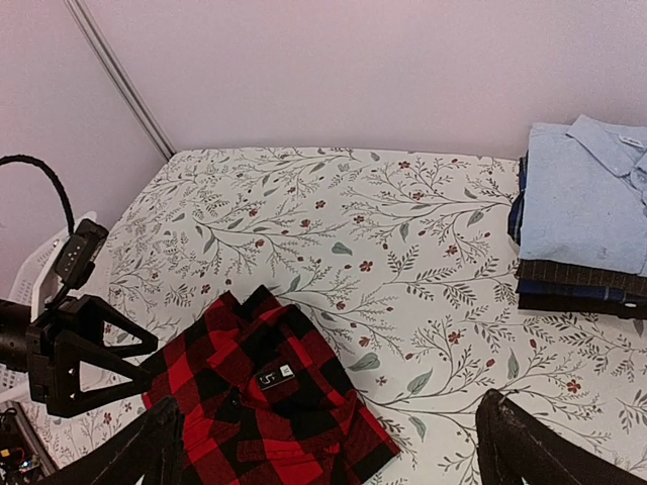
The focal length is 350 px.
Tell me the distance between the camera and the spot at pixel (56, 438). Depth: 37.2 cm.
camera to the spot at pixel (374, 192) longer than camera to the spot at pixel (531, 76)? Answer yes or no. yes
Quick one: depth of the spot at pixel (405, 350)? Roughly 34.0 cm from the viewpoint.
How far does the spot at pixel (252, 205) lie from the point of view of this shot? Somewhere near 57.2 cm.
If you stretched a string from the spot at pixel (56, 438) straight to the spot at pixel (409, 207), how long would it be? It comes to 66.6 cm.
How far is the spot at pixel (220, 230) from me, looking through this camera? I'd estimate 55.7 cm.
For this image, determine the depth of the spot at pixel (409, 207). The depth is 46.4 cm.
